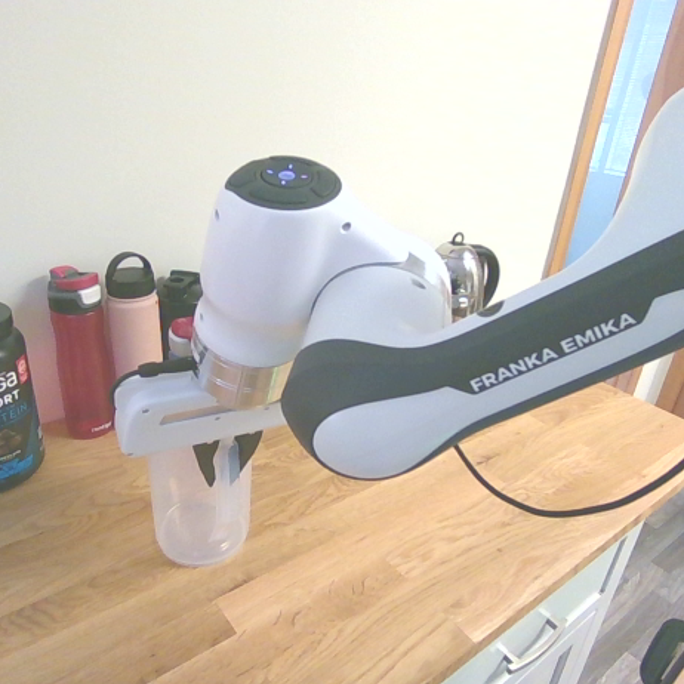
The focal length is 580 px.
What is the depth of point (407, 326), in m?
0.329
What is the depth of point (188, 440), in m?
0.495
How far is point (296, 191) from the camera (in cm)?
34.2
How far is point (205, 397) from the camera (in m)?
0.458
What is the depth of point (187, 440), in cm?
49.4
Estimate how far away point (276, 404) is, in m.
0.507
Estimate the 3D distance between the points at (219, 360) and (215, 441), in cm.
13.6
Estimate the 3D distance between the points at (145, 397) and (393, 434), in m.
0.210
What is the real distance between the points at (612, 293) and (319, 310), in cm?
17.1
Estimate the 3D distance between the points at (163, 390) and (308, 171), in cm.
19.7
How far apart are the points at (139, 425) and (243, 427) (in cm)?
9.6
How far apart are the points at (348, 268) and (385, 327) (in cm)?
6.7
